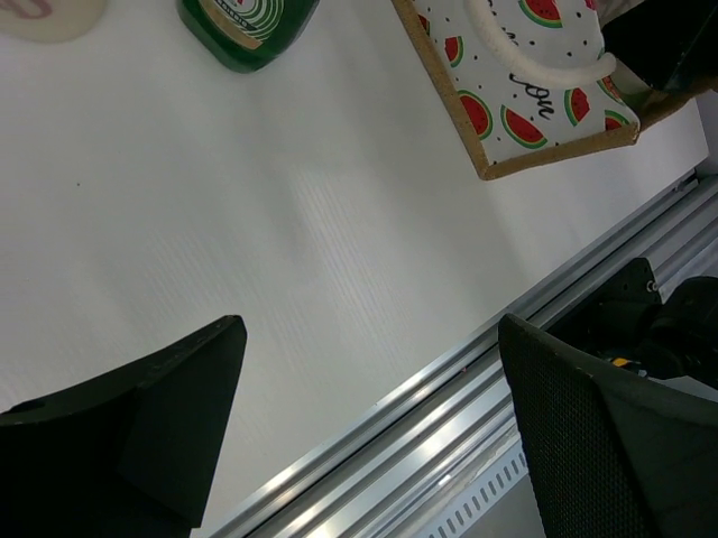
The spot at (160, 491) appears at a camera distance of 0.096 m.
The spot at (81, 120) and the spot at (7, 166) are 0.051 m apart.
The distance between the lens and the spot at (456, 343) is 0.414 m.
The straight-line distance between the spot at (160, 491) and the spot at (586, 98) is 0.312 m.
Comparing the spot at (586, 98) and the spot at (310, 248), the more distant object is the spot at (310, 248).
